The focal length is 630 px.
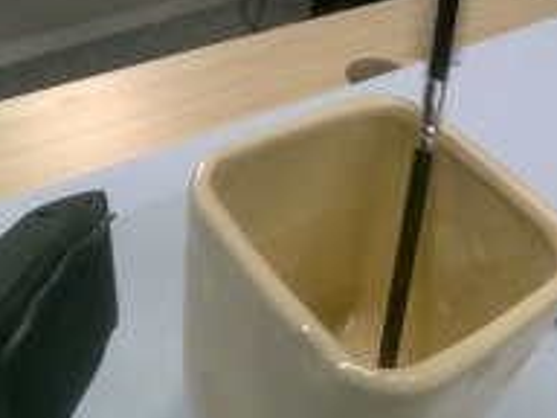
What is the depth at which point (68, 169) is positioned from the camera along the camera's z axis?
0.334 metres

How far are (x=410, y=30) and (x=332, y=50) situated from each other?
7.5 centimetres

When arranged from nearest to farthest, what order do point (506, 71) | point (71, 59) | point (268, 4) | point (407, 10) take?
point (506, 71), point (407, 10), point (71, 59), point (268, 4)

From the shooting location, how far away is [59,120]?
36.0 cm

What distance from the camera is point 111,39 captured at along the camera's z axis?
159.5 centimetres

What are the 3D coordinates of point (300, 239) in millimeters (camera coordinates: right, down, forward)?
(7, 10, 212)

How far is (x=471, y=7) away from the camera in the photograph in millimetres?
519

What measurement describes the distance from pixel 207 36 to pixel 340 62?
4.274 ft

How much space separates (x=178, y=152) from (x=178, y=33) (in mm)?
1431

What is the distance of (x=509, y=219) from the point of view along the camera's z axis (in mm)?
171

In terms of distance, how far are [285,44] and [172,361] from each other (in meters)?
0.275

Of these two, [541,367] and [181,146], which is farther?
[181,146]

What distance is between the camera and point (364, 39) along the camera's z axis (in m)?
0.466

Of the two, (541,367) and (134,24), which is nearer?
(541,367)

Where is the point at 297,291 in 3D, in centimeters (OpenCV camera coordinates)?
(0.7, 2.9, 22.7)

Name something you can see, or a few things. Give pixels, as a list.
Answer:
- thin brush [419,201]

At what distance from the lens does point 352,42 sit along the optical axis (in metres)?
0.462

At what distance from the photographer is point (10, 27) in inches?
59.53
